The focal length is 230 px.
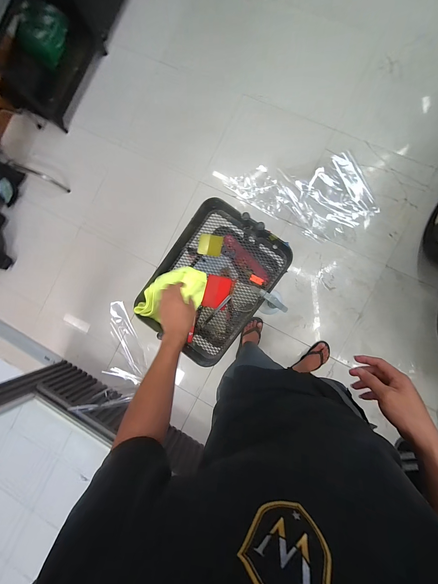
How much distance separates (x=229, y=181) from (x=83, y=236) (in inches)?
39.69

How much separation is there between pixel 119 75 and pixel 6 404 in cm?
198.2

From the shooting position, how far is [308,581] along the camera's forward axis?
148 millimetres

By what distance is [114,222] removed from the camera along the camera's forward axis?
1.54 meters

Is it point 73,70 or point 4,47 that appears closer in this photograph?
point 4,47

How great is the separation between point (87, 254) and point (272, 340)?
51.34 inches

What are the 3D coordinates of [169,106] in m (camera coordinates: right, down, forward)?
(-0.315, -1.178, 1.490)

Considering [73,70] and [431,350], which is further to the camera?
[73,70]

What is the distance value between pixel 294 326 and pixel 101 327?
1248 mm

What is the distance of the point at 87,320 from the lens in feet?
5.11

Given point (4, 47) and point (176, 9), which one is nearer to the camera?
point (4, 47)

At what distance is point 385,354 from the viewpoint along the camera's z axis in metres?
1.27

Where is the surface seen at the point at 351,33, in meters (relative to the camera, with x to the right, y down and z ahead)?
(0.784, -1.532, 1.411)

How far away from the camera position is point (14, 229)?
155.2 cm

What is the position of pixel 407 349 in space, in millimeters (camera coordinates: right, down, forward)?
(1018, 315, 1275)

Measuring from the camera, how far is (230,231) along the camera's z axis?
0.92 metres

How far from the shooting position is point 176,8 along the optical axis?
1.49 meters

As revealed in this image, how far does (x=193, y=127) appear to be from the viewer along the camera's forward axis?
148.0 centimetres

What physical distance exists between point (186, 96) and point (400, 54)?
1248 mm

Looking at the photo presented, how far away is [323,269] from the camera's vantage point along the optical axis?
4.548 ft

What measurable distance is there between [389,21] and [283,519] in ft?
7.62
